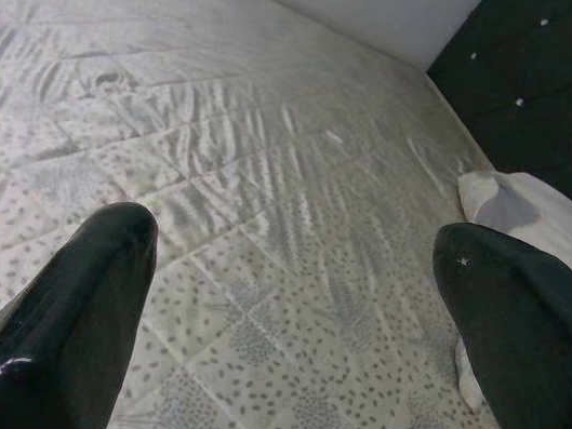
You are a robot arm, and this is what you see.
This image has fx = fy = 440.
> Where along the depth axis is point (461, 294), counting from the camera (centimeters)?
9.1
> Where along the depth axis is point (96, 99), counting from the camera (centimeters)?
60.0
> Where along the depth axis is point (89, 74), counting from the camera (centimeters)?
62.8
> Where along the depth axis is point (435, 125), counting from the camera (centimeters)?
122.1
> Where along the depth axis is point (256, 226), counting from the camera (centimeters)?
59.5
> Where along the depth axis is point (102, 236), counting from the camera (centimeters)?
7.9
